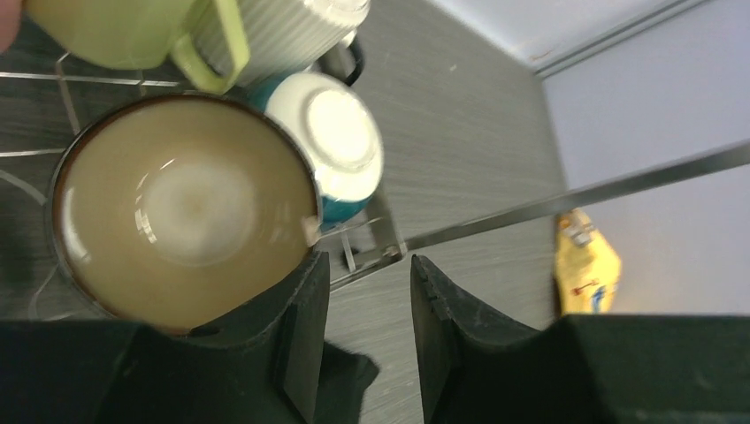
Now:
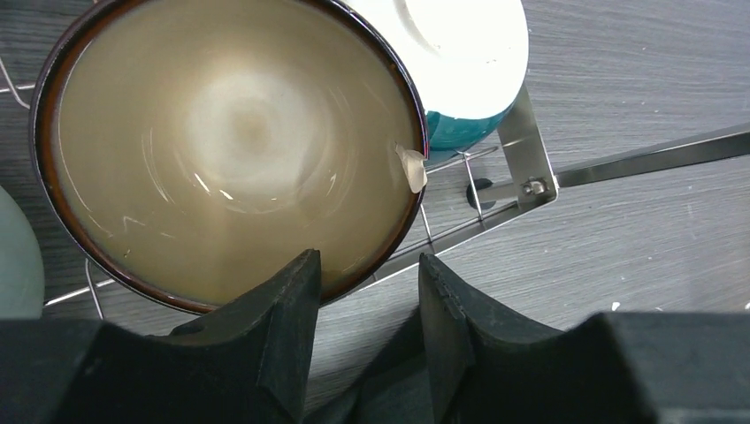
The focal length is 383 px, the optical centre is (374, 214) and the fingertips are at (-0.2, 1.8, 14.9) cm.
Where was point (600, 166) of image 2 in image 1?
[433, 234]
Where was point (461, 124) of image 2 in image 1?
[339, 205]
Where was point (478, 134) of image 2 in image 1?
[351, 212]
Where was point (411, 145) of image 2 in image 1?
[313, 215]
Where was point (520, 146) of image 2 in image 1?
[380, 222]
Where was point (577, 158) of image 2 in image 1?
[419, 232]
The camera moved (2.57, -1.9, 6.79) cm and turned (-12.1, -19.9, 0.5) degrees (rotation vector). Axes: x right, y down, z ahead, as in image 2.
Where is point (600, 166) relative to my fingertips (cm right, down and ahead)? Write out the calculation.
Same point in image 1: (433, 234)
Lens distortion: small, but the point shifts too little to triangulate reliably
Depth by eye ≈ 18.7 cm
Right of the camera = (x - centre x) × depth / focal length = (600 - 374) × 18.7 / 383 = 11.0 cm
Down from the camera = (y - centre y) × depth / focal length = (166 - 214) × 18.7 / 383 = -2.3 cm
From the fingertips = (right, down, depth) - fingertips = (11.0, -2.3, 18.7) - (-0.2, 1.8, 14.9) = (11.2, -4.1, 3.8) cm
Between the fingers? no
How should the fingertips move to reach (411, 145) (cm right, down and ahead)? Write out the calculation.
Same point in image 1: (313, 215)
Lens distortion: small
Without the rotation = (313, 215) rotated by (12.1, 19.9, -0.5) degrees = (448, 132)
Disparity in x = 448 - 411 = 37 px
Pixels from centre = 448 - 374 = 74 px
Depth = (focal length × move right - pixels from centre × move ahead) / disparity = (383 × 2.57 - 74 × 6.79) / 37 = (984.31 - 502.46) / 37 = 481.85 / 37 = 13.0 cm
Right of the camera = (x - centre x) × depth / focal length = (411 - 374) × 13.0 / 383 = 1.3 cm
Down from the camera = (y - centre y) × depth / focal length = (145 - 214) × 13.0 / 383 = -2.3 cm
From the fingertips = (right, down, depth) - fingertips = (1.3, -2.3, 13.0) - (-0.2, 1.8, 14.9) = (1.5, -4.1, -1.9) cm
Between the fingers? no
